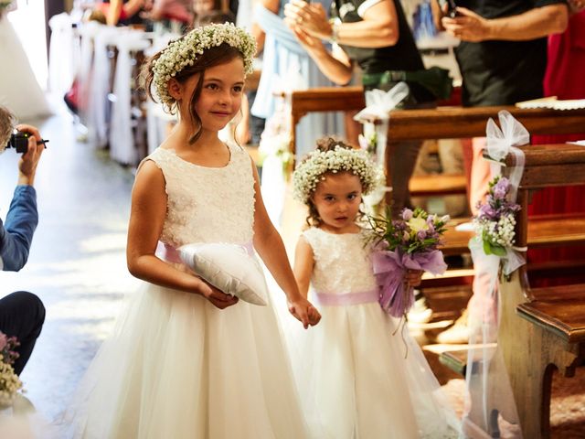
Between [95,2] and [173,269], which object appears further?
[95,2]

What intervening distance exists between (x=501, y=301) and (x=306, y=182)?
84cm

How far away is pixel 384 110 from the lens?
13.8 feet

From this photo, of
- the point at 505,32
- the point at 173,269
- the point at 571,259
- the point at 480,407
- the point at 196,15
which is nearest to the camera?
the point at 173,269

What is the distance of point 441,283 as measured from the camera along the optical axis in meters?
5.10

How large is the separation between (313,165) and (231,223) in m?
0.65

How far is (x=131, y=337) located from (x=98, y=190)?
558 centimetres

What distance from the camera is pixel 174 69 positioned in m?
2.62

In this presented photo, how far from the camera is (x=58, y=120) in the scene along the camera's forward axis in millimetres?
10242

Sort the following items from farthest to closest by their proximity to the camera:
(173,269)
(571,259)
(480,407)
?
(571,259) > (480,407) > (173,269)

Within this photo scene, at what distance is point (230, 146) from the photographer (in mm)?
2834

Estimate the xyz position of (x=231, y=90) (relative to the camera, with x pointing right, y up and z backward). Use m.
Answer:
(-0.17, 0.37, -2.65)

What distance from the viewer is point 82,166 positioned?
9055 millimetres

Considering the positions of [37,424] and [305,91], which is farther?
[305,91]

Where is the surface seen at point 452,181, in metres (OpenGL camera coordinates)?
(1.00, 0.24, -5.81)

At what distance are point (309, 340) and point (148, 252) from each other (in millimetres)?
891

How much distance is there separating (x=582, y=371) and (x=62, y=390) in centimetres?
228

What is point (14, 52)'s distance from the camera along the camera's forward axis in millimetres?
5996

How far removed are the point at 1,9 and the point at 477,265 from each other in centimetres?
258

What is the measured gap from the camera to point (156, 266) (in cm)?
251

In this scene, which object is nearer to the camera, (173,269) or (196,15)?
(173,269)

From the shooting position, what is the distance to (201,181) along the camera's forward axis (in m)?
2.66

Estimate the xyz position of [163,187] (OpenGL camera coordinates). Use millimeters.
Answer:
(-363, 91, -2607)
